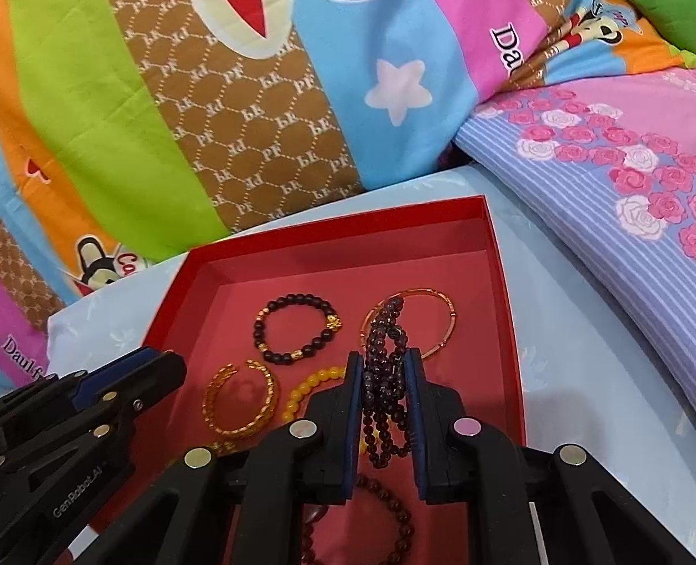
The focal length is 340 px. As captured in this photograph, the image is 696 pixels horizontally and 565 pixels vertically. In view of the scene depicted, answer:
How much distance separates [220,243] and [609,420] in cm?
29.2

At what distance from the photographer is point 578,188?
7.26 inches

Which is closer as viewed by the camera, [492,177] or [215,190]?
[492,177]

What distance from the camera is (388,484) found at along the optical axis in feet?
0.498

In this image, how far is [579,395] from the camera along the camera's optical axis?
14.3 centimetres

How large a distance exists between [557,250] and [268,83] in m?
0.257

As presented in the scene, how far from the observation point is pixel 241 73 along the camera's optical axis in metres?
0.236

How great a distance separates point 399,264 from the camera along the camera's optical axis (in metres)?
0.247

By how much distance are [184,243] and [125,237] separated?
8.0cm

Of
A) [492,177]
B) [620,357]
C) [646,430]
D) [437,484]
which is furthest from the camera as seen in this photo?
[492,177]

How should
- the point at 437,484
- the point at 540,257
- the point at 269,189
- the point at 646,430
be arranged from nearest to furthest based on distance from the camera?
the point at 437,484 → the point at 646,430 → the point at 540,257 → the point at 269,189

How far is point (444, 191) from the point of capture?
0.281m

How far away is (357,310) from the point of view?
0.766 feet

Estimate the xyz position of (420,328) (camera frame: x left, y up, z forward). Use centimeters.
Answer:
(-4.4, -2.9, 20.7)

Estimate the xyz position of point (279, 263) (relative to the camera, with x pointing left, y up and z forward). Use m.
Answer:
(0.055, 0.015, 0.272)

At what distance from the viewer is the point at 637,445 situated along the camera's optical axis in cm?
11.1

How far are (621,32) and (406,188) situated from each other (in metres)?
0.405

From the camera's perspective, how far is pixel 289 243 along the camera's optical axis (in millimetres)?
254

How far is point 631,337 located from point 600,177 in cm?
11.2

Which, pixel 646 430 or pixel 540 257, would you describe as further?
pixel 540 257

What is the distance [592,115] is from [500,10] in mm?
140

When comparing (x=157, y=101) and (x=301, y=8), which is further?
(x=157, y=101)

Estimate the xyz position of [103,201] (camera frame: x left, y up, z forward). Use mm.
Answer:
(267, 85, 296)
